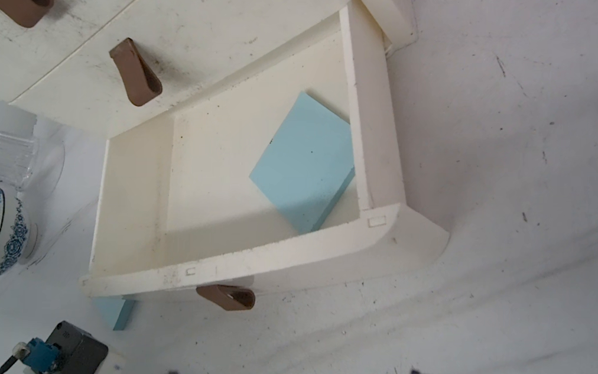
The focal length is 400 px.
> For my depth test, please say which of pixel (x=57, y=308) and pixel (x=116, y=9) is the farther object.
pixel (x=57, y=308)
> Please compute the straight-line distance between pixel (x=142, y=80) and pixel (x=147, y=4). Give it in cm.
4.2
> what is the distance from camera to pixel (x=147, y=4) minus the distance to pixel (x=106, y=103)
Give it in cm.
-8.2
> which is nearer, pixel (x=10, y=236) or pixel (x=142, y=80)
pixel (x=142, y=80)
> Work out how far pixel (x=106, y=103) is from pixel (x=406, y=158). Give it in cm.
21.7
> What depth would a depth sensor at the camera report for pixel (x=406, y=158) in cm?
26.0
